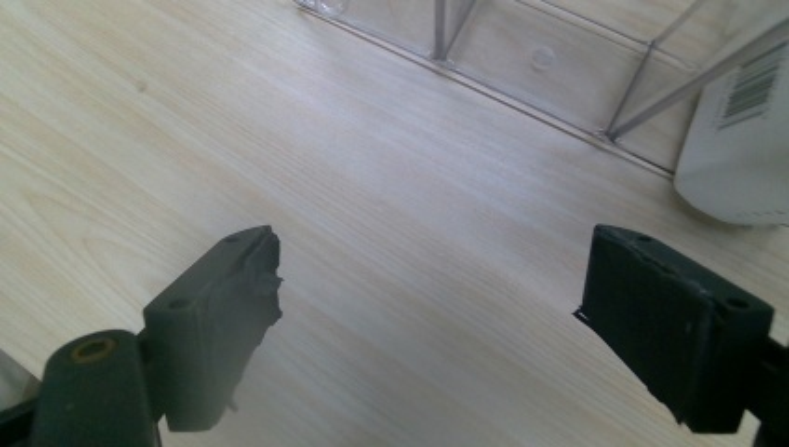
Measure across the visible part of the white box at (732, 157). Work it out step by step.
Actual size ≈ 5.6 cm
Edges: (732, 71), (732, 222)
Size in the image = 222 - 71 = 151 px
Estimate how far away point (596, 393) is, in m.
0.168
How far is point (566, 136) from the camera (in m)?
0.176
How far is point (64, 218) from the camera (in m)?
0.205
